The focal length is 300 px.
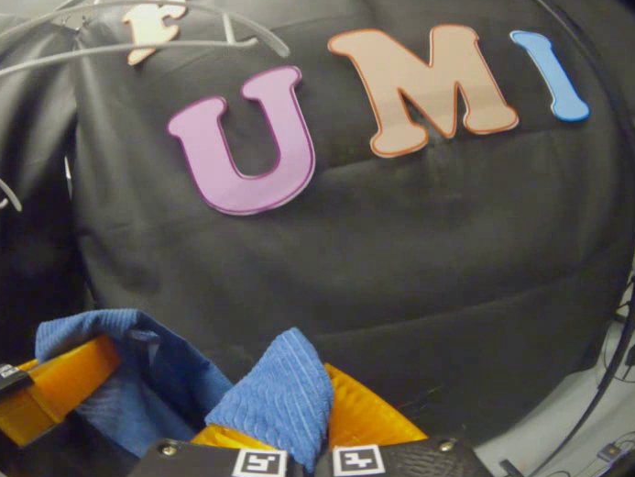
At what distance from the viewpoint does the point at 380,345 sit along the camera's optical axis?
51.3cm

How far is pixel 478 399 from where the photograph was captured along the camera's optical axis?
518 mm

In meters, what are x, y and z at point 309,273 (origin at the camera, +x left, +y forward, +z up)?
(0.014, 0.522, -0.071)

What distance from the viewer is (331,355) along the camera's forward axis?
1.709ft

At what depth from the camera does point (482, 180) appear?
0.482 m

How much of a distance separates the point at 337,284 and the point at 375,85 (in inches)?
16.60

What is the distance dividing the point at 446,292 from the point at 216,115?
1.953 ft

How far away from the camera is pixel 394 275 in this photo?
19.94 inches

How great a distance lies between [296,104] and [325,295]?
1.324 feet

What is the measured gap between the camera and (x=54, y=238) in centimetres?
44.9

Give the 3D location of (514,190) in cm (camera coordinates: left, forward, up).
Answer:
(-38.8, 47.7, 10.9)

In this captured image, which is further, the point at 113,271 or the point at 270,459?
the point at 113,271

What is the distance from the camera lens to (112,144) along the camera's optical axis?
55.9 cm

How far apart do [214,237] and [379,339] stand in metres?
0.384

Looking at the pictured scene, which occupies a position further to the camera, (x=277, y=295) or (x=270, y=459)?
(x=277, y=295)

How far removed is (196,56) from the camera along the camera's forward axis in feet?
1.676

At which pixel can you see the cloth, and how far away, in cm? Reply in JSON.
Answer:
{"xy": [277, 394], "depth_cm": 9.8}
